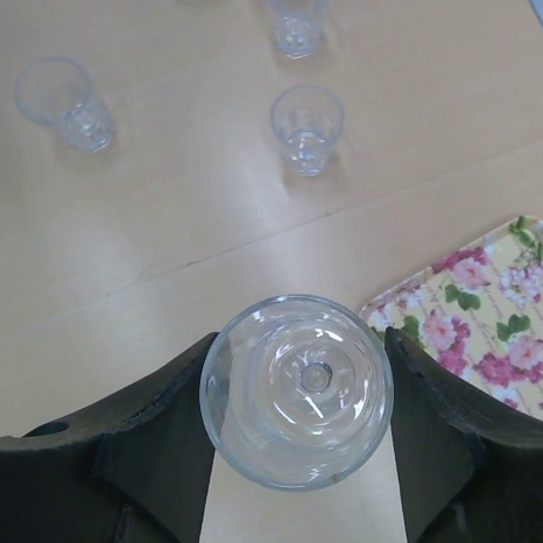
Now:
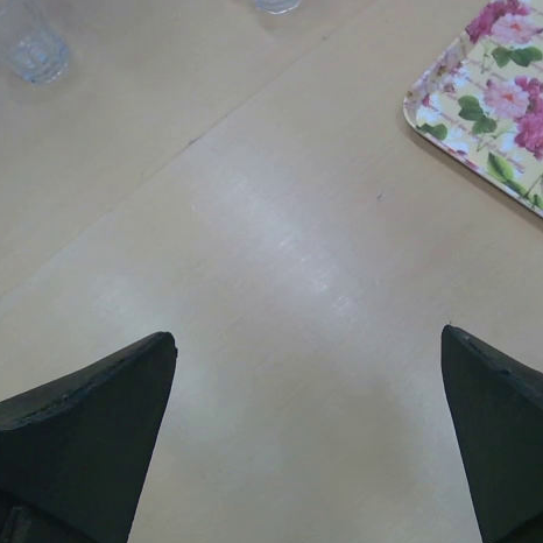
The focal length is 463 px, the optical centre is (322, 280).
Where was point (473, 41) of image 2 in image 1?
[435, 273]
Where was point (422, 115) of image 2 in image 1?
[373, 319]
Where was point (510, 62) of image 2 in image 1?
[455, 301]
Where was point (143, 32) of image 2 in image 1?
[184, 140]
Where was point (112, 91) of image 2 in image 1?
[140, 186]
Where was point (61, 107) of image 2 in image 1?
[92, 182]
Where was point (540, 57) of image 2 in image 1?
[477, 307]
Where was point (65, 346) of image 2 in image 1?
[37, 399]
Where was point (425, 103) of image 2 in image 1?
[380, 309]
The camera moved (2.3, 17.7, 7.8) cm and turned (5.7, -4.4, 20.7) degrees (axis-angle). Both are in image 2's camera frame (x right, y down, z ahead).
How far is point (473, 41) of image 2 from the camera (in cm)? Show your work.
In image 1: (435, 273)
Lens distortion: small
Corrected for the turn = (435, 273) rotated by (-5.7, 4.4, -20.7) degrees = (471, 272)
Disparity in y = 272 - 41 = 231 px
Pixels from centre = 272 - 280 = -8 px
Depth = (focal length * move down - pixels from centre * move ahead) / disparity = (463 * 17.7 - (-8) * 7.8) / 231 = (8195.1 - (-62.4)) / 231 = 8257.5 / 231 = 35.7 cm
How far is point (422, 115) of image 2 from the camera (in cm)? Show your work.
In image 1: (373, 319)
Lens distortion: small
Corrected for the turn = (373, 319) rotated by (-5.7, 4.4, -20.7) degrees = (429, 338)
Disparity in y = 338 - 115 = 223 px
Pixels from centre = 338 - 280 = 58 px
Depth = (focal length * move down - pixels from centre * move ahead) / disparity = (463 * 17.7 - 58 * 7.8) / 223 = (8195.1 - 452.4) / 223 = 7742.7 / 223 = 34.7 cm
